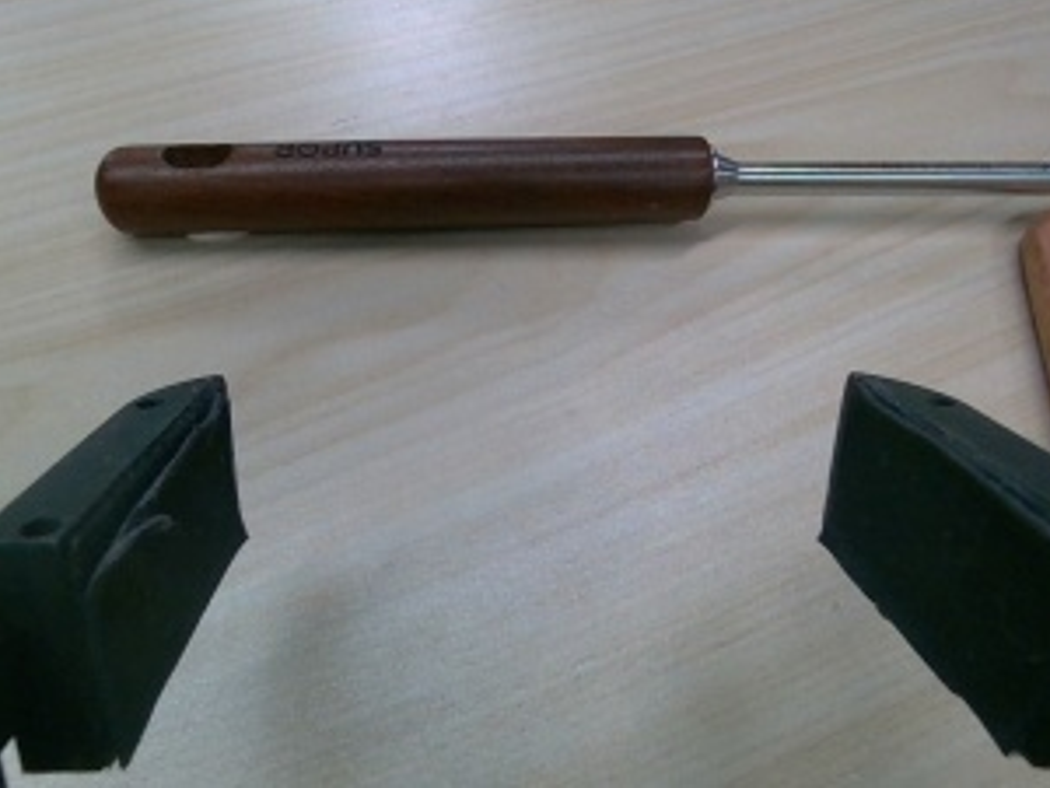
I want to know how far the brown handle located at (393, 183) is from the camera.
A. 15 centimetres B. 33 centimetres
A
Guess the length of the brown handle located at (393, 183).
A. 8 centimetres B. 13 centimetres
B
